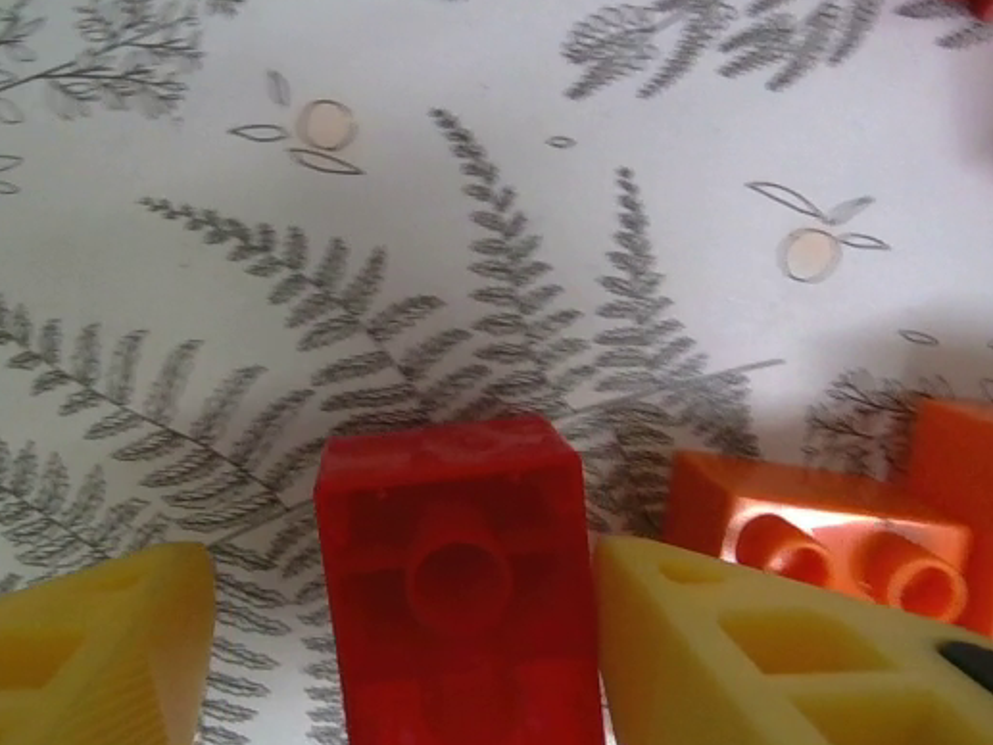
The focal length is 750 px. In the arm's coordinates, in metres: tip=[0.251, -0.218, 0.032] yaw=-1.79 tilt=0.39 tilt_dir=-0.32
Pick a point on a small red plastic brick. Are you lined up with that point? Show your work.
Small red plastic brick: at (458, 575)
Going straight down, the gripper lands at: (403, 572)
Offset right in the image ≈ 0.007 m
Offset up in the image ≈ 0.001 m
Image right, in the arm's axes = (cos(yaw), sin(yaw)) = (cos(-1.79), sin(-1.79)) = (-0.217, -0.976)
Image up, in the arm's axes = (-sin(yaw), cos(yaw)) = (0.976, -0.217)
Move = offset right × image right + offset up × image up = 0.007 × (-0.217, -0.976) + 0.001 × (0.976, -0.217) = (-0.001, -0.007) m
Goal = tip + move = (0.251, -0.218) + (-0.001, -0.007) = (0.250, -0.225) m
Length of the move = √((-0.001)² + (-0.007)²) = 0.007 m
Lined up (within 0.02 m)? 0.007 < 0.02, so yes
